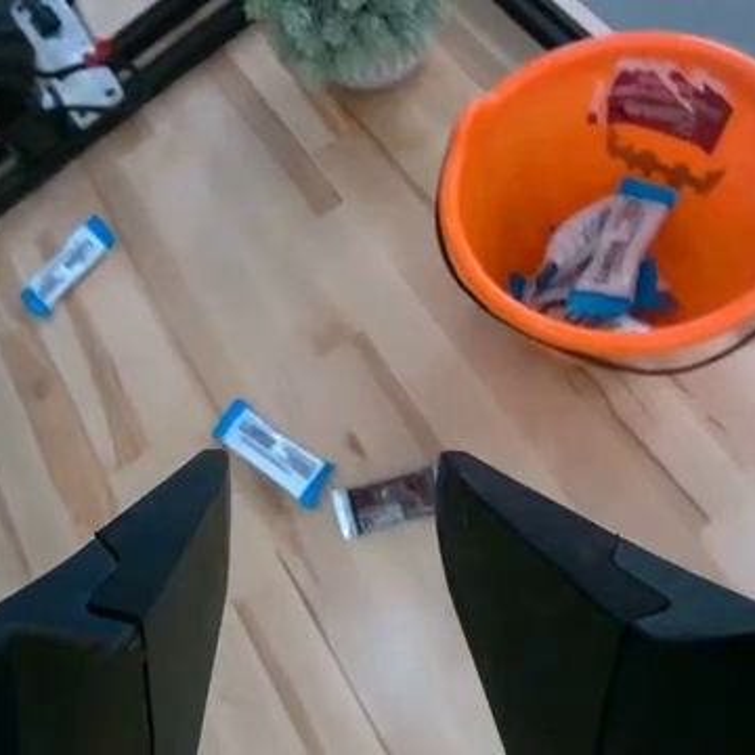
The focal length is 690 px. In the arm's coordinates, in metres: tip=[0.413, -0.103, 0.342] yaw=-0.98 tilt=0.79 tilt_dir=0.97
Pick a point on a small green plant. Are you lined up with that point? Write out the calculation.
Small green plant: pixel (334, 34)
Spot straight below the gripper: (506, 591)
Error right in the image ~ -0.064 m
Error up in the image ~ 0.349 m
Image right, in the arm's axes = (cos(yaw), sin(yaw)) = (cos(-0.98), sin(-0.98)) = (0.557, -0.830)
Image up, in the arm's axes = (-sin(yaw), cos(yaw)) = (0.830, 0.557)
Move = error right * image right + error up * image up = -0.064 * (0.557, -0.830) + 0.349 * (0.830, 0.557) = (0.254, 0.248) m
Goal = tip + move = (0.413, -0.103) + (0.254, 0.248) = (0.667, 0.145) m
Length of the move = sqrt(0.254**2 + 0.248**2) = 0.355 m
Lined up (within 0.02 m)? 0.355 >= 0.02, so no
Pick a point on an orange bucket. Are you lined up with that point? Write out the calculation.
Orange bucket: pixel (651, 105)
Spot straight below the gripper: (506, 591)
Error right in the image ~ 0.110 m
Error up in the image ~ 0.244 m
Image right, in the arm's axes = (cos(yaw), sin(yaw)) = (cos(-0.98), sin(-0.98)) = (0.557, -0.830)
Image up, in the arm's axes = (-sin(yaw), cos(yaw)) = (0.830, 0.557)
Move = error right * image right + error up * image up = 0.110 * (0.557, -0.830) + 0.244 * (0.830, 0.557) = (0.264, 0.045) m
Goal = tip + move = (0.413, -0.103) + (0.264, 0.045) = (0.677, -0.058) m
Length of the move = sqrt(0.264**2 + 0.045**2) = 0.268 m
Lined up (within 0.02 m)? 0.268 >= 0.02, so no
